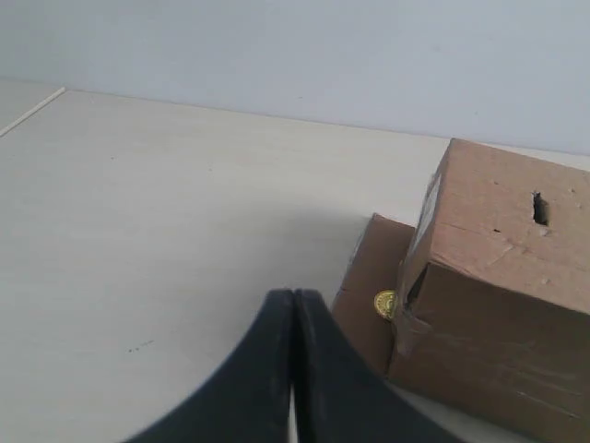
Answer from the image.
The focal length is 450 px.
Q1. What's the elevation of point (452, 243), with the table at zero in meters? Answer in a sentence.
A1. It's 0.110 meters up.

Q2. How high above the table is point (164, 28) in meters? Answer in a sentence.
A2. It's 0.107 meters up.

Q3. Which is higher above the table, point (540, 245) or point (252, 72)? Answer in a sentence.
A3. It's point (540, 245).

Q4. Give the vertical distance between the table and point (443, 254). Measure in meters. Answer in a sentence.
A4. Its height is 0.110 meters.

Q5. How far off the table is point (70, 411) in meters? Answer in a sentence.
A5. It's 0.000 meters up.

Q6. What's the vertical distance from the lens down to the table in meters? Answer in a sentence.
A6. The camera is at 0.279 meters.

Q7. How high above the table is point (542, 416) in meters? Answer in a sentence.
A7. Its height is 0.026 meters.

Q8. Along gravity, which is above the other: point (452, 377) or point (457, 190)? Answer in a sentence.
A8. It's point (457, 190).

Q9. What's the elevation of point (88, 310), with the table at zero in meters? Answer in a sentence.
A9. Its height is 0.000 meters.

